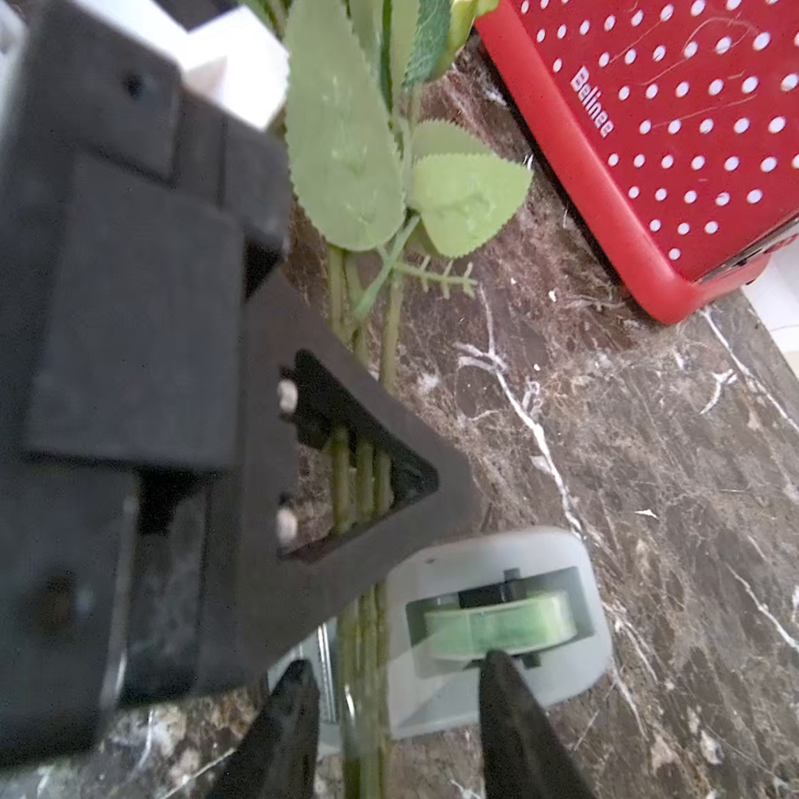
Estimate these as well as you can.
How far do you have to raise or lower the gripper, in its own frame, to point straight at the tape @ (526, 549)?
1.1 inches down
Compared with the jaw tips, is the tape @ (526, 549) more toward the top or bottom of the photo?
top
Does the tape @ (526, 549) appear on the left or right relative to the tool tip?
right
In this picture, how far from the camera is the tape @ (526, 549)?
roughly 6.7 inches
